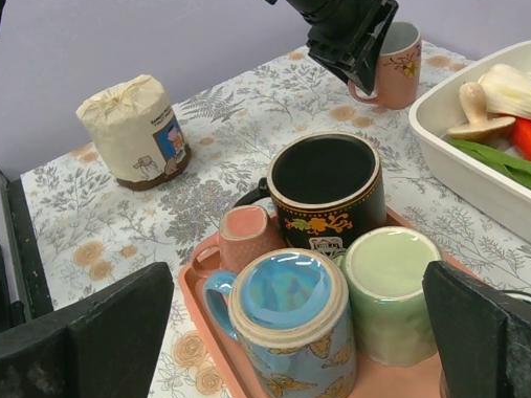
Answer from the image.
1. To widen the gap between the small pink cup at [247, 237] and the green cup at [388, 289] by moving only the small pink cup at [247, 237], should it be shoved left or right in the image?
left
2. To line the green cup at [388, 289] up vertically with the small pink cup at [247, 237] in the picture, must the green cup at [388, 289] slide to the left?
yes
